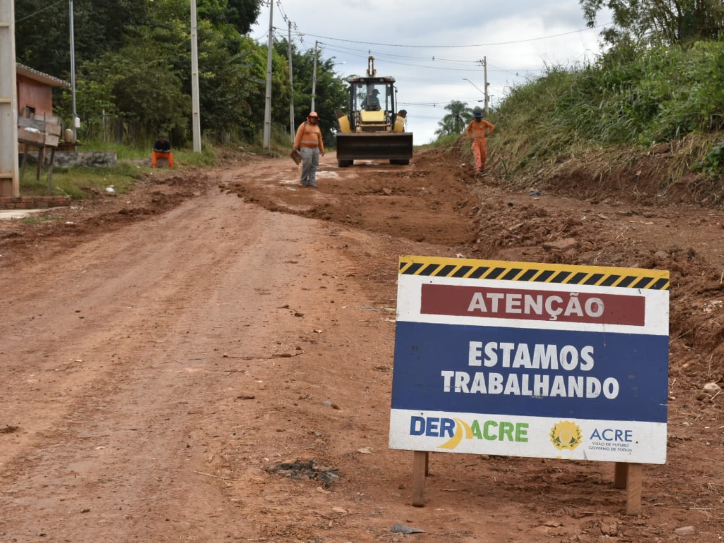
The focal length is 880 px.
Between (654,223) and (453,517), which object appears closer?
(453,517)

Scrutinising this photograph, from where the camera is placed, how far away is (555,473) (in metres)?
5.41

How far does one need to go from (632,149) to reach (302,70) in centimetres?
5671

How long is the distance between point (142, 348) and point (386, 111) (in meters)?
25.3

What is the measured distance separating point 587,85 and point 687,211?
9205 mm

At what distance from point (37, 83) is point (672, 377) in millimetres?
31801

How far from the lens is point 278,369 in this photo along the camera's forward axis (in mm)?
6794

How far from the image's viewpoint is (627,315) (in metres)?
4.68

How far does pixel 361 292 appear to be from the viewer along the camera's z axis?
10385mm

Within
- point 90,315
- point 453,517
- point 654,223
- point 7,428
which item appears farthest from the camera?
point 654,223

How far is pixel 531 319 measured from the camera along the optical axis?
15.3ft

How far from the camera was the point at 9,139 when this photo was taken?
17.6 m

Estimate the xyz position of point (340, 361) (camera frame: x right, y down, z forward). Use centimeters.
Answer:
(-18, 76, 736)

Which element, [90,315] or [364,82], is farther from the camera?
[364,82]

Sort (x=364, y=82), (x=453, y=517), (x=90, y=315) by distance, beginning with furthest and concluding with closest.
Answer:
(x=364, y=82), (x=90, y=315), (x=453, y=517)

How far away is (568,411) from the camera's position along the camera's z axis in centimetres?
469

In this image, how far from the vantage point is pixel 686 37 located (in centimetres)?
2669

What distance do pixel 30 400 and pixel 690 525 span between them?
4207 mm

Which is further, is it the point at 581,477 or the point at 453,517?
the point at 581,477

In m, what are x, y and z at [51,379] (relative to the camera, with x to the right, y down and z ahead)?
(-2.27, 0.79, 6.47)

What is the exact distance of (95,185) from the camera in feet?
65.9

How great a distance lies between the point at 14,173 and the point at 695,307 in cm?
1369

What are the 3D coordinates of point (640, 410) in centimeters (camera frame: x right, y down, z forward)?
(149, 74, 468)
